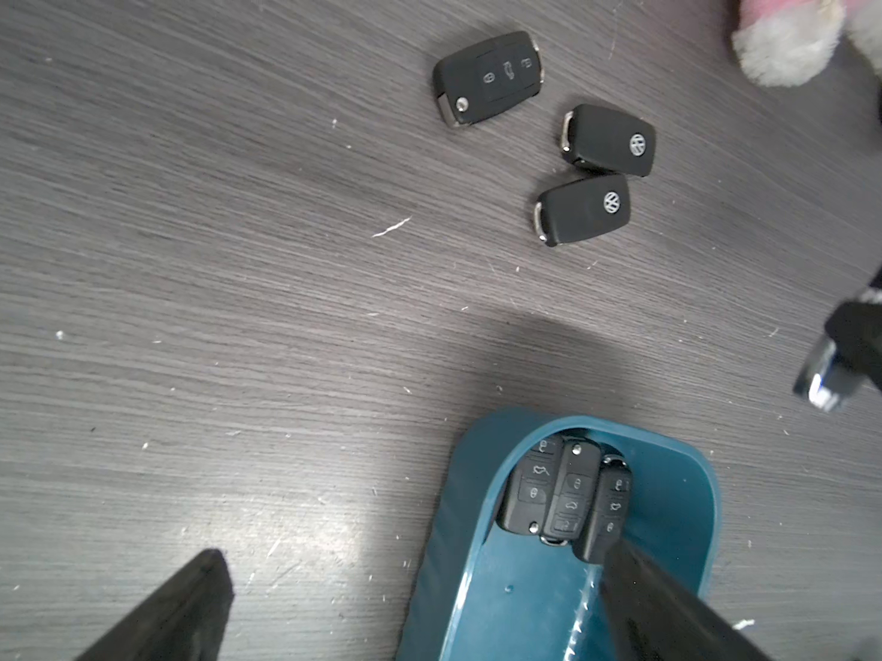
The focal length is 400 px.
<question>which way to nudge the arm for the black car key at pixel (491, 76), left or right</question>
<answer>right</answer>
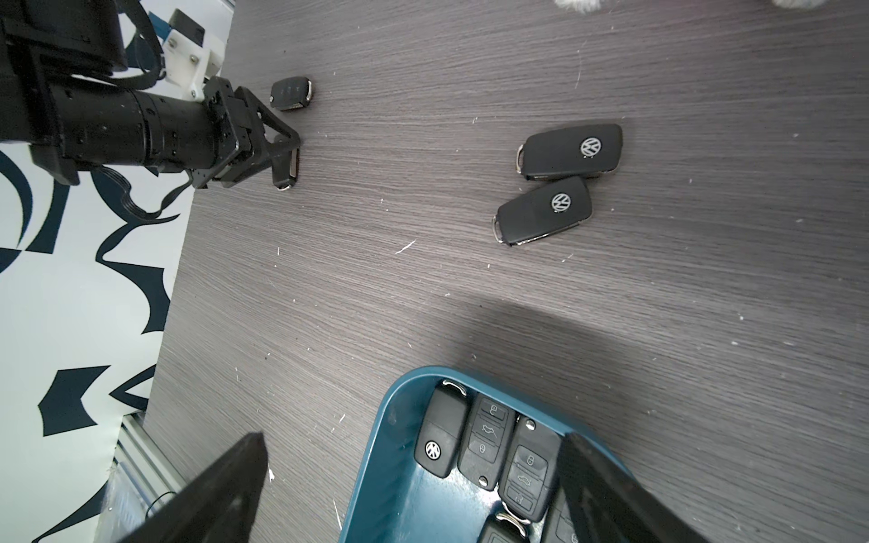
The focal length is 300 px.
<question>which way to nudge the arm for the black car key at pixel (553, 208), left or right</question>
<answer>right</answer>
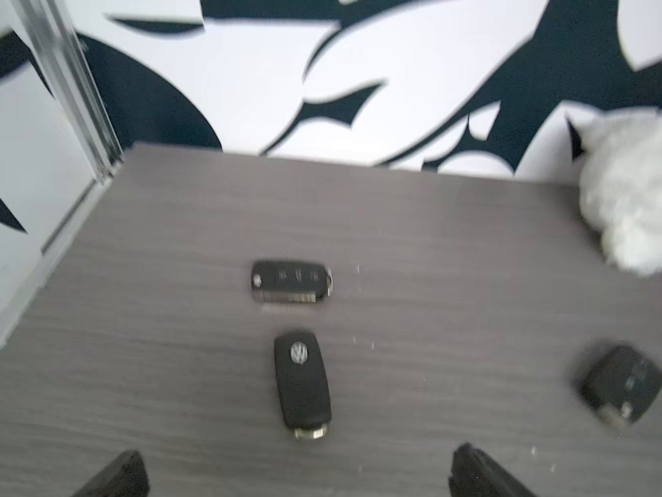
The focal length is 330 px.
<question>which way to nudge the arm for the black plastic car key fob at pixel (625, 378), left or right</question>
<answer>right</answer>
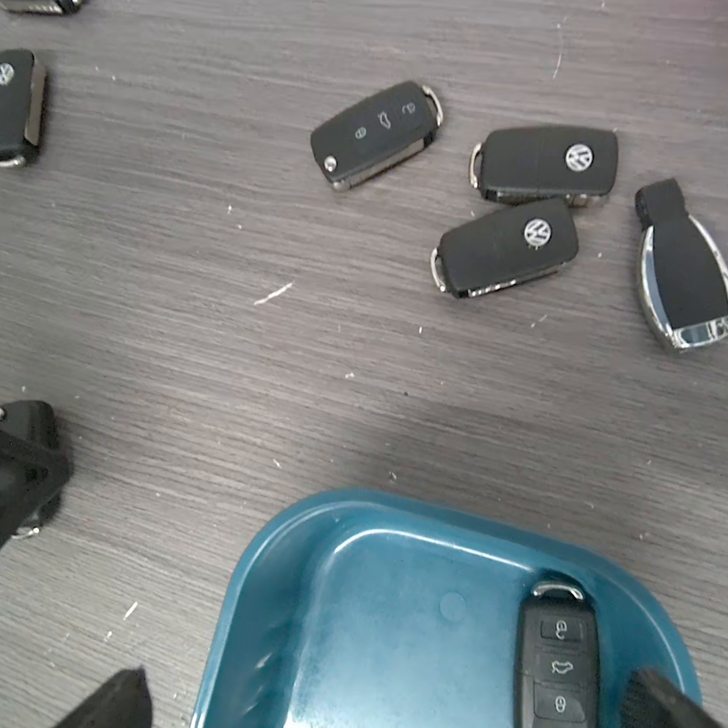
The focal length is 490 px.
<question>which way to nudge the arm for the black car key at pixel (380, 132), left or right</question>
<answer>left</answer>
